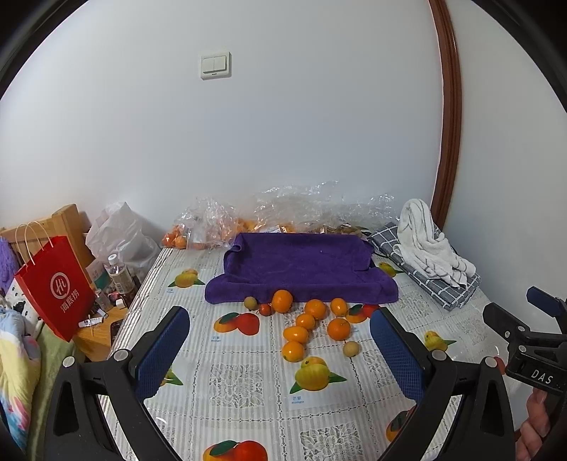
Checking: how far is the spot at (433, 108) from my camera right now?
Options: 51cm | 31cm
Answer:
51cm
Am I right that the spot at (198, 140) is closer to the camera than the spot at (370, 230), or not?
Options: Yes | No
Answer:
Yes
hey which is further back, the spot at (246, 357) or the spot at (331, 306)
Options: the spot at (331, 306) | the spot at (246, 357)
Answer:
the spot at (331, 306)
